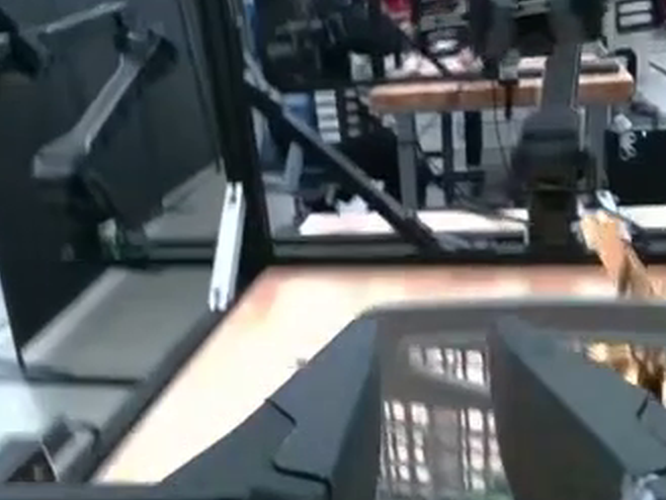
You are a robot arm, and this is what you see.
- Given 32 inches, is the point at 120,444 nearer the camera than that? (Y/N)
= Y
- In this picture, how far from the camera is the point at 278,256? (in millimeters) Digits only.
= 846
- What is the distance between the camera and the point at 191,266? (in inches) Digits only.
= 34.0
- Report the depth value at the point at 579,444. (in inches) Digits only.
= 2.7
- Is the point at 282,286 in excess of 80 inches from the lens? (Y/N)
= N
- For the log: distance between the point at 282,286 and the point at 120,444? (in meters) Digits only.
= 0.302
